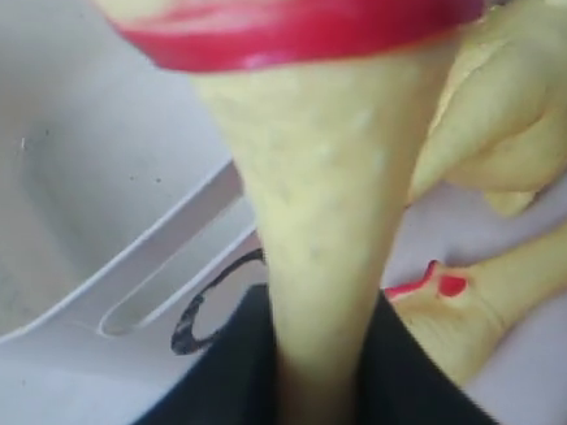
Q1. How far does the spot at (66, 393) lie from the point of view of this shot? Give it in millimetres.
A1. 364 millimeters

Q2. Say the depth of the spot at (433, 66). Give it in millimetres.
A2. 79 millimeters

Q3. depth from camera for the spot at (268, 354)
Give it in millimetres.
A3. 94 millimeters

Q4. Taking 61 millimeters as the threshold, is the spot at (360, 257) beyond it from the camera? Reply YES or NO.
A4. YES

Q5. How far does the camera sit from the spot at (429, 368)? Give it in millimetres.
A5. 89 millimeters

